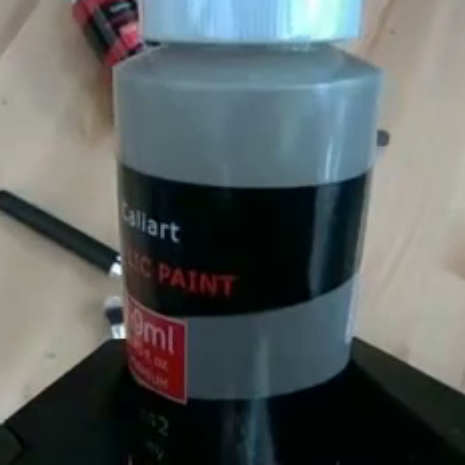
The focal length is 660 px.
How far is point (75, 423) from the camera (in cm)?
7.4
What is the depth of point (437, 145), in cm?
39.1
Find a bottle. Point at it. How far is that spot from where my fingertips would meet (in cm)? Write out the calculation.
Where the fingertips would meet: pixel (245, 372), depth: about 10.9 cm
Bottle: pixel (245, 103), depth: about 7.1 cm
Forward = object depth - fingertip depth = 7.1 - 10.9 = -3.8 cm
Right of the fingertips: about -0.4 cm
Down from the fingertips: about -3.5 cm
Total distance = sqrt(forward^2 + right^2 + down^2) = sqrt((-3.8)^2 + (-0.4)^2 + (-3.5)^2) = 5.2 cm
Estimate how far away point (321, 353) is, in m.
0.085
